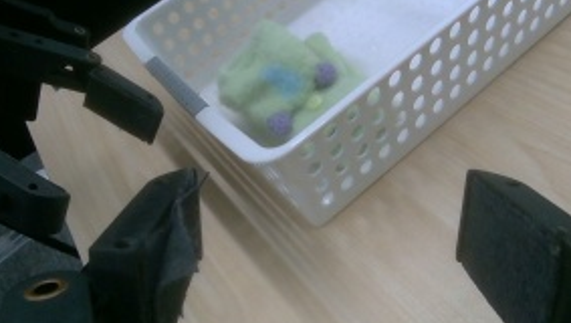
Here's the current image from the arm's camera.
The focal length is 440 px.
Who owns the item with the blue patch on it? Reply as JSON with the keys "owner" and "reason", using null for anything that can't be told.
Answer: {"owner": null, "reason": "The photo doesn't show who owns it."}
Point (210, 130) nearer to the lens than point (150, 237)? (Y/N)
Answer: N
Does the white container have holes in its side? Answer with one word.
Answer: Yes
Estimate how far from the lens point (485, 67) is.
Answer: 27.4cm
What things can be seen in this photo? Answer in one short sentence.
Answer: A container with a soft item and small round things inside it sits on a wooden surface, with dark gripper parts around the edges.
How much distance separates the camera from the basket near (346, 142)?
Answer: 22.9cm
What's the as-the-crow-flies distance from the basket near (346, 142) to point (319, 112)?
Answer: 5.4cm
